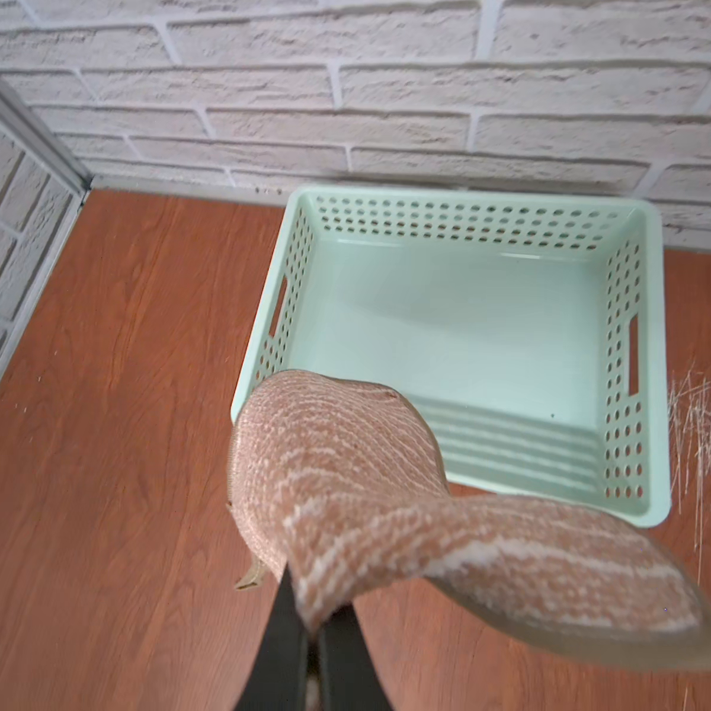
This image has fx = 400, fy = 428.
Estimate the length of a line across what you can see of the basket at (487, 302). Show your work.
True span ≈ 34.5 cm
Edge pixels: (267, 276), (665, 369)
Span in the image = sqrt((665 - 267)^2 + (369 - 276)^2) = 409 px
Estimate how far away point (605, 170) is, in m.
0.391
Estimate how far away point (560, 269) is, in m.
0.423
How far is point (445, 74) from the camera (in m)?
0.340
